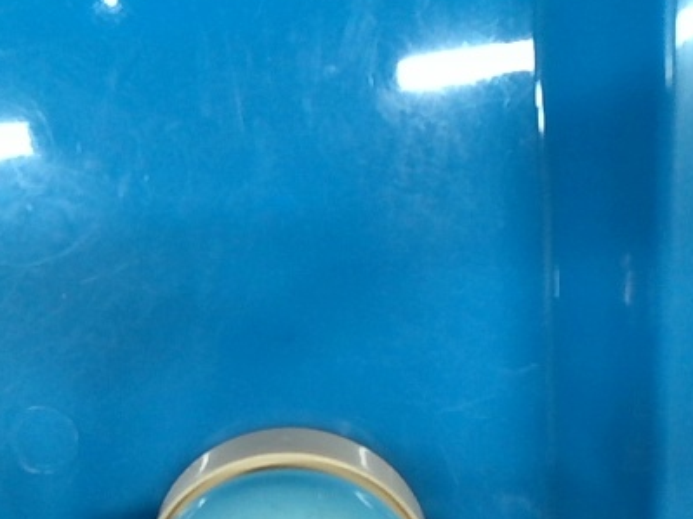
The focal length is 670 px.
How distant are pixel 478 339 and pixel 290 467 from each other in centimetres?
4.8

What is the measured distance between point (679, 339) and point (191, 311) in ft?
0.305

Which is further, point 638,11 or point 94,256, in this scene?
point 94,256

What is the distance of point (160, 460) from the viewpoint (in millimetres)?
146

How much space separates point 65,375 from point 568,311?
108mm

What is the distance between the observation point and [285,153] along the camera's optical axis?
13.9 cm

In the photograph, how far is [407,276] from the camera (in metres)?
0.143

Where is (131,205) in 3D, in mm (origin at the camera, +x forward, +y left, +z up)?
(139, 45, 11)

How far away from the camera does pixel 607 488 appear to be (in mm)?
133

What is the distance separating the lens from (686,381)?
117 mm

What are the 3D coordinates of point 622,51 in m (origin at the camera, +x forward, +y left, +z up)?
(0.119, -0.046, 0.035)

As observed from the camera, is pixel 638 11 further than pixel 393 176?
No

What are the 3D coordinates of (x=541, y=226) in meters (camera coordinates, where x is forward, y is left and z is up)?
(0.142, -0.040, 0.007)

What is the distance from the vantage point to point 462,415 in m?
0.147

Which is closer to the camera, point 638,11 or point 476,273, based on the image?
point 638,11

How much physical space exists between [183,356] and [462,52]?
0.279 ft

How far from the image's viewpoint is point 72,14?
0.134m

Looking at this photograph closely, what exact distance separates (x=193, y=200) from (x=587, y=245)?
0.079m

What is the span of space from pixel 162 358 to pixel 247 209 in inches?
1.48

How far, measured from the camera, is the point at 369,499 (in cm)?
12.9

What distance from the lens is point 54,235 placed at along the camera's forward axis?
5.46 inches
